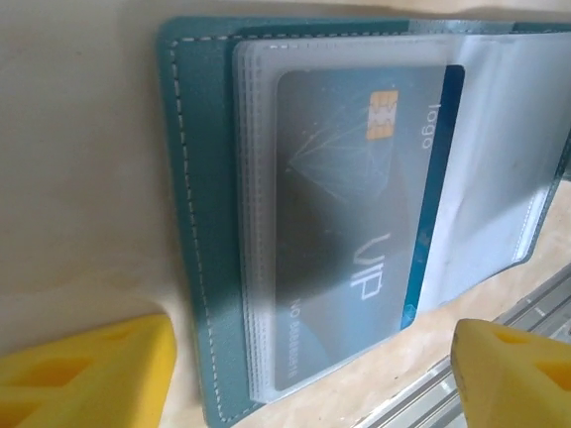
- would 40 mm of forward travel leave the gripper short of the small teal folding wallet at (512, 146)
Format: JSON
- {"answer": true}
- Verify: TCP axis passes within 33 mm of the small teal folding wallet at (512, 146). Format: JSON
- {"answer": false}
